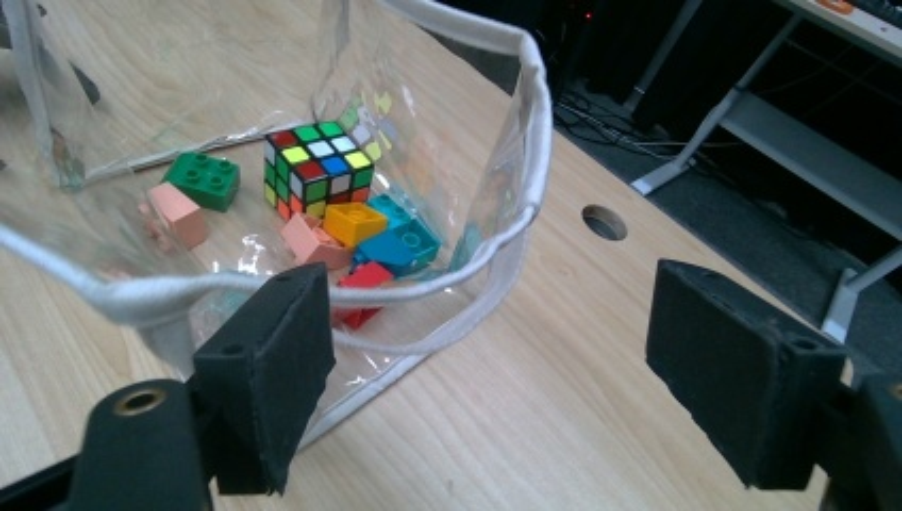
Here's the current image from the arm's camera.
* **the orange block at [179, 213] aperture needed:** 2.2 cm
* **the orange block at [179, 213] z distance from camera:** 28.6 cm
